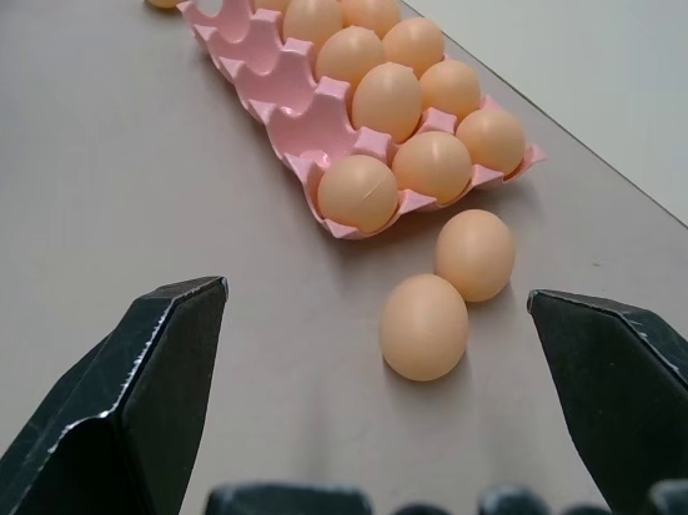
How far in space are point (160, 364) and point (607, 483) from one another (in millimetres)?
70

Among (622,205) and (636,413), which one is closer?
(636,413)

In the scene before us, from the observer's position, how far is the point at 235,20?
35.0 cm

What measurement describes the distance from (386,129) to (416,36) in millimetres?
82

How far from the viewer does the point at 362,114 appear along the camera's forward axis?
0.274 meters

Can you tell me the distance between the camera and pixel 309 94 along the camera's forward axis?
30.0 centimetres

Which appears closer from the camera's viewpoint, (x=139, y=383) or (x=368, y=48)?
(x=139, y=383)

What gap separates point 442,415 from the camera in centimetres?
20.1

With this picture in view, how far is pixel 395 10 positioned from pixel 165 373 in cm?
34.0

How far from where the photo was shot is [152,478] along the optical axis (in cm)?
6.2

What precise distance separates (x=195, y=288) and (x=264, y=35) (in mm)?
287

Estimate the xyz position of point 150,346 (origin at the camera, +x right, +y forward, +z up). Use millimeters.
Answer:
(-26, 65, -12)

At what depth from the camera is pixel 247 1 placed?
34.6cm

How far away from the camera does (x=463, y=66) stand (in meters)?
0.294

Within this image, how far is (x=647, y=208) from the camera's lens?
0.952 feet

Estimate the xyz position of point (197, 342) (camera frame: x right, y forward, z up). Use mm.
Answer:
(-25, 83, -14)

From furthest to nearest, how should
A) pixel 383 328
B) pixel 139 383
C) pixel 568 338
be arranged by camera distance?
pixel 383 328 > pixel 568 338 > pixel 139 383

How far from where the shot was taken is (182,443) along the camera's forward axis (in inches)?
2.86

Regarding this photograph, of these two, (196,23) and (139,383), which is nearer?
(139,383)

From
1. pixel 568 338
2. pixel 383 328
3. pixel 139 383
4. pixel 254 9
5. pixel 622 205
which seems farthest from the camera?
pixel 254 9

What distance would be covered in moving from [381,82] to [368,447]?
7.51 inches

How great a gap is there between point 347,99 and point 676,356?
0.818 ft

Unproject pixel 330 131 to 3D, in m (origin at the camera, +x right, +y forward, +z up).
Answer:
(-0.008, 0.280, 0.071)
